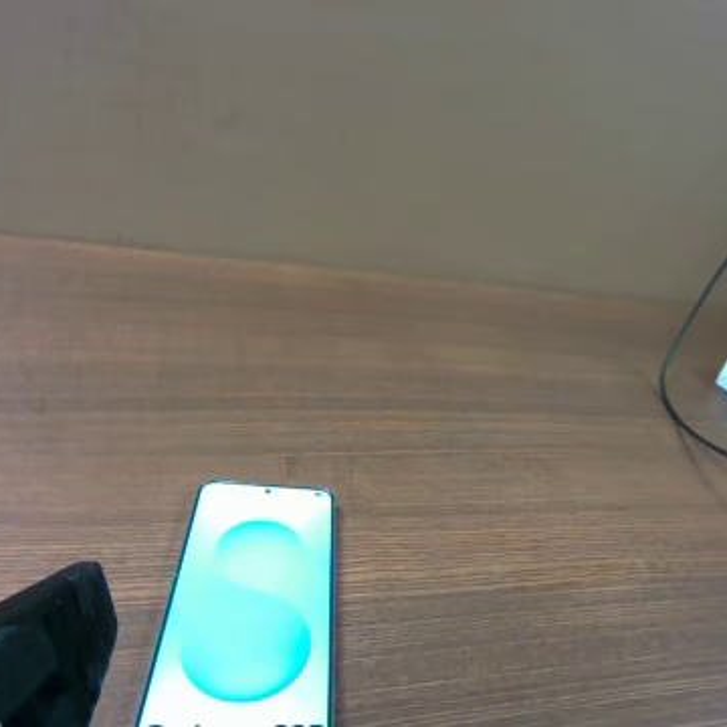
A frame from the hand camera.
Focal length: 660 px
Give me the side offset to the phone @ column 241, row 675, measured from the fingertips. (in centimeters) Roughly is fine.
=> 8 centimeters to the left
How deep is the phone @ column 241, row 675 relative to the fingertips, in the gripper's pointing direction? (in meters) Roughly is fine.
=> About 0.10 meters
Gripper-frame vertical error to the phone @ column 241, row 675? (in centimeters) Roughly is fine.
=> 15 centimeters down
